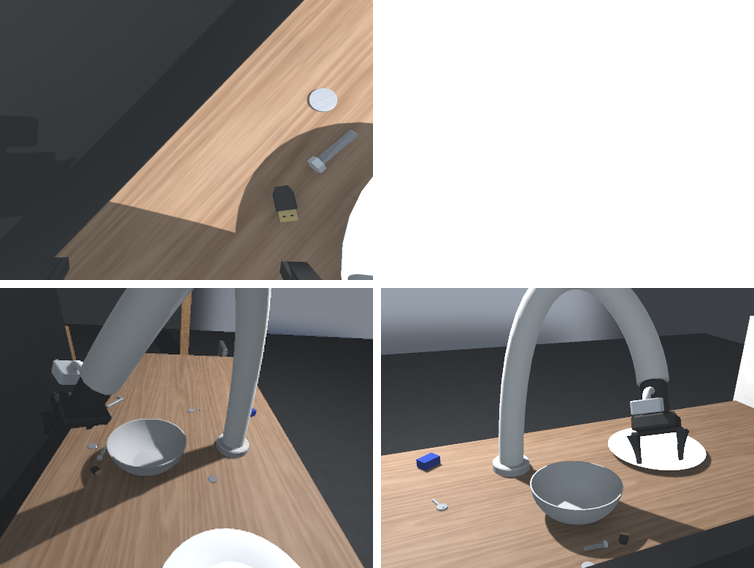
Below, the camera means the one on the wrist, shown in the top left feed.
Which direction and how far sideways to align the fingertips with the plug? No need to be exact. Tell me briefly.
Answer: 87 millimetres right, more or less.
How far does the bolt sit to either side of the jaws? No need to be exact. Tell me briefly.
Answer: Just about 126 millimetres right.
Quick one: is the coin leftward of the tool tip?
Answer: Nope
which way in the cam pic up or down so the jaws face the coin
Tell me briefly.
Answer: In the picture, up.
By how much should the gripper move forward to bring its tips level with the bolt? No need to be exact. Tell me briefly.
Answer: Roughly 141 millimetres.
